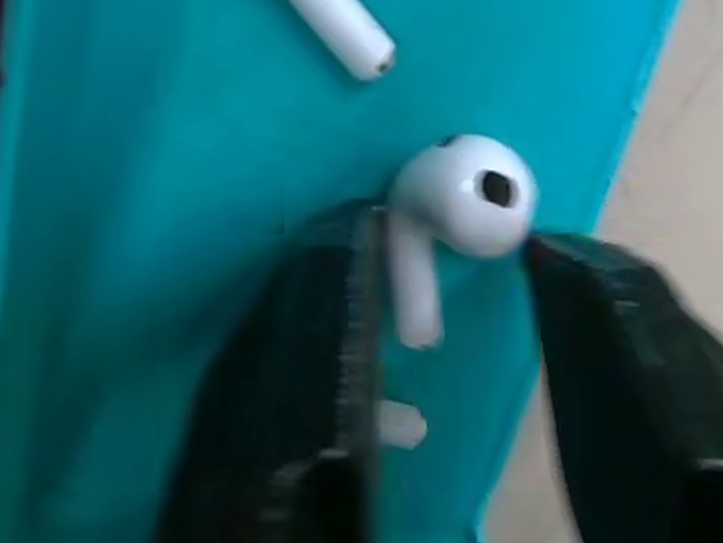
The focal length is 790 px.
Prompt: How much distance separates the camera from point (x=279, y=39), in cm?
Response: The depth is 9.2 cm.

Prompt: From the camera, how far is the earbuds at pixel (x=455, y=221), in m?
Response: I'd estimate 0.094 m.

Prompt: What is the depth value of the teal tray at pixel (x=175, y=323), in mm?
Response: I'd estimate 102 mm.

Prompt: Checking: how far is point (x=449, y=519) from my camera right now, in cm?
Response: I'd say 12.3 cm.

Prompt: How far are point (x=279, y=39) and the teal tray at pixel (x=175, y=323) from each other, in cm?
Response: About 3.8 cm.

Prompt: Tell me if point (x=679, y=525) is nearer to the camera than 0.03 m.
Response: no

